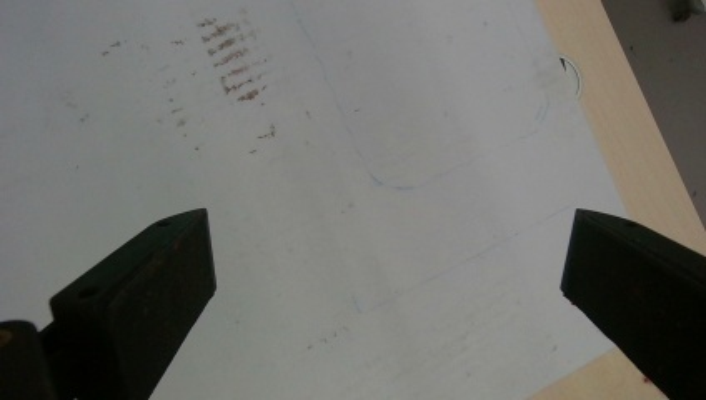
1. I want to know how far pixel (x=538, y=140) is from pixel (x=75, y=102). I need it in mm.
370 mm
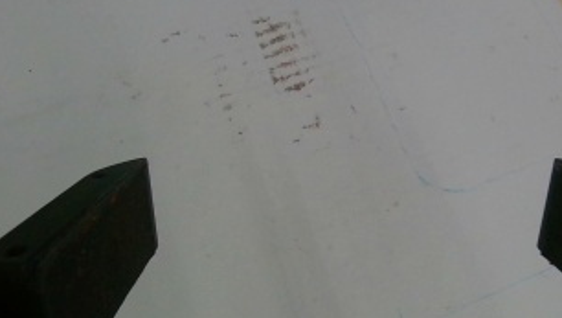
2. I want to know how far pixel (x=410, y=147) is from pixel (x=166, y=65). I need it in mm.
198 mm
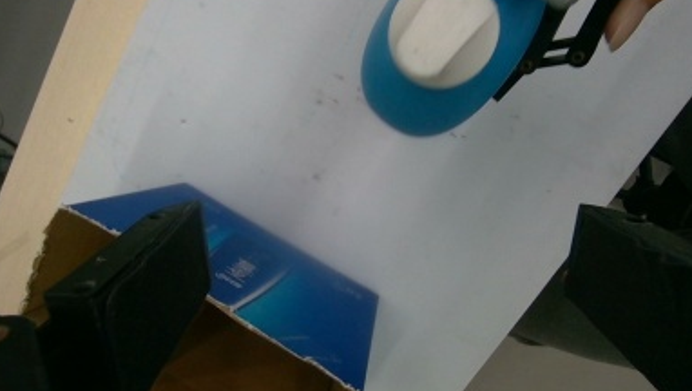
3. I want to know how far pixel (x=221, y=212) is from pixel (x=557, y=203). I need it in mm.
337 mm
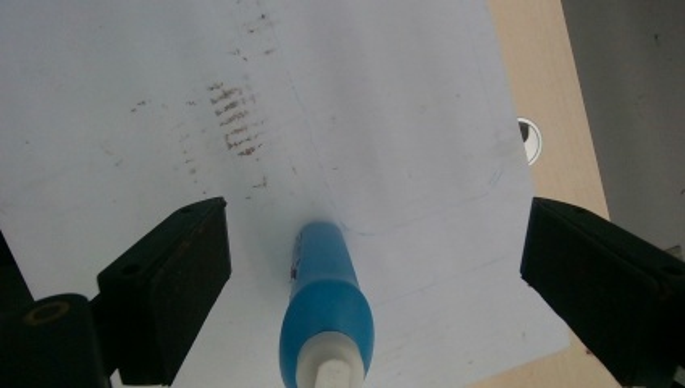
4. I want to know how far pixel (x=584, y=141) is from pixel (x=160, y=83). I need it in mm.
441 mm
